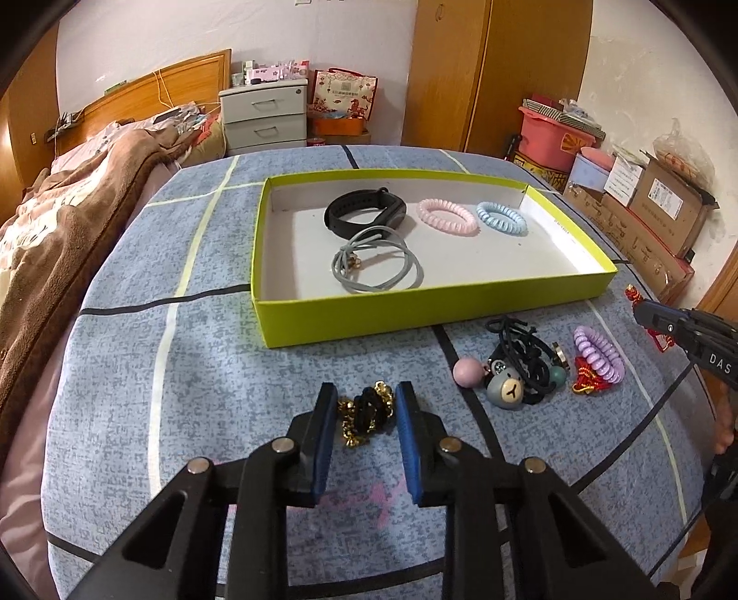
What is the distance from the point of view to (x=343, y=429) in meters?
0.116

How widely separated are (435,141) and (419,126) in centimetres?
24.9

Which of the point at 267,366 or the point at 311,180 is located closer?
the point at 267,366

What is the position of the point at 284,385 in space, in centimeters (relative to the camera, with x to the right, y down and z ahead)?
(-3.8, 3.2, 12.8)

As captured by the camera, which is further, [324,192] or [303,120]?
[303,120]

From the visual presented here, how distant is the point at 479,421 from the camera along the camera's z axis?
121 mm

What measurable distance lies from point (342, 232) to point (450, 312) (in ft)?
0.328

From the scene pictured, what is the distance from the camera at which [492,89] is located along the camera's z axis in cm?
73.0

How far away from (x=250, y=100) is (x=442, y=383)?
4.392ft

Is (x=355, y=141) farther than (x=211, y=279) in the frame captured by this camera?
Yes

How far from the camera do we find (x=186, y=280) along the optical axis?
167mm

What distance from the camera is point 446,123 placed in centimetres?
99.7

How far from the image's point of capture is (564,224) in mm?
223

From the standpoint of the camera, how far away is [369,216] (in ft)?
0.748

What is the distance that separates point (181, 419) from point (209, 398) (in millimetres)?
19

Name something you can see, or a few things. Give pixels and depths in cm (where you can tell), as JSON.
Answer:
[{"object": "brown blanket", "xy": [60, 240]}, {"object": "purple coil tie", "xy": [598, 353]}, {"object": "bear charm", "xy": [505, 390], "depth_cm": 12.0}, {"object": "yellow-green tray", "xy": [434, 303], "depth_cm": 13.8}, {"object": "blue coil tie", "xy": [502, 218]}, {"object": "black band", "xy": [365, 215]}]

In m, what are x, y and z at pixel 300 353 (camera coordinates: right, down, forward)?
(-0.032, 0.018, 0.140)

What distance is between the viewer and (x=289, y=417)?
119 millimetres
